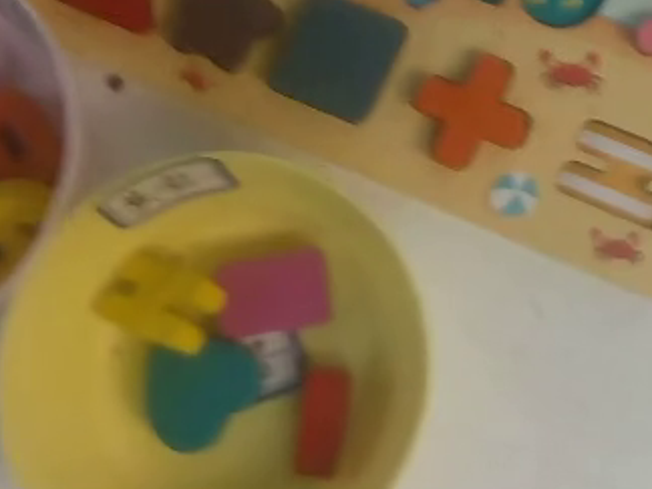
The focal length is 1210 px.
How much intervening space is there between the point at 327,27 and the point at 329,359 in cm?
10.3

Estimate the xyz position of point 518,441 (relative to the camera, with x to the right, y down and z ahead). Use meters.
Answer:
(0.055, 0.057, 0.351)

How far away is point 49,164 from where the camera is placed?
1.258 feet

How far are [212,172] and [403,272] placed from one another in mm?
61

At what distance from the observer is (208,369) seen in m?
0.358

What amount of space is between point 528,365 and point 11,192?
164 millimetres

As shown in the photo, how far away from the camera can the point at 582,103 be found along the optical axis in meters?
0.362

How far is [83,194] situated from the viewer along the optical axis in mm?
387

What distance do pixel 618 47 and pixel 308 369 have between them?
0.132 m

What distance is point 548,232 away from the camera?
35.8cm

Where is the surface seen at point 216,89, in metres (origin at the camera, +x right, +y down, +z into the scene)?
(-0.035, -0.049, 0.384)

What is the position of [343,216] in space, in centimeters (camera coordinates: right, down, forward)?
(0.5, -0.8, 34.6)

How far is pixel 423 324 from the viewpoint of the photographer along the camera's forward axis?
33.7 cm

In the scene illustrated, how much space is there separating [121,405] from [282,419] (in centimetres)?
4.8

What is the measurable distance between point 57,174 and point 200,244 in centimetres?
5.4

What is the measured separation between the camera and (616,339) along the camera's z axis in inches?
13.78

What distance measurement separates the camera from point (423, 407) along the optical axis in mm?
336

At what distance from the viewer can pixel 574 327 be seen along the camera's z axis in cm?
35.3
